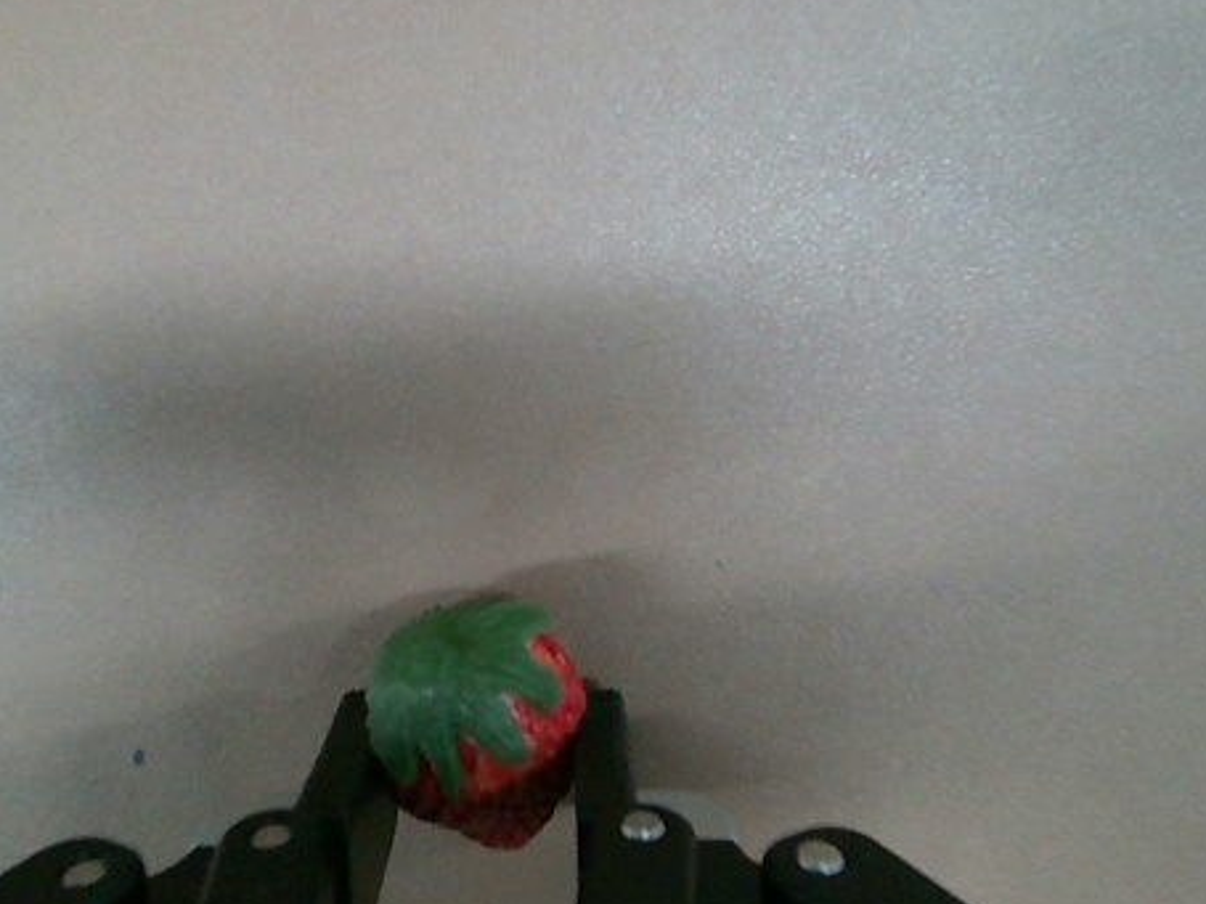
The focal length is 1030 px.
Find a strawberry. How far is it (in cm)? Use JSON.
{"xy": [475, 698], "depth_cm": 14.1}
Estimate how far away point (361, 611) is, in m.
0.16
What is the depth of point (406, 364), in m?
0.16
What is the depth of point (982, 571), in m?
0.16
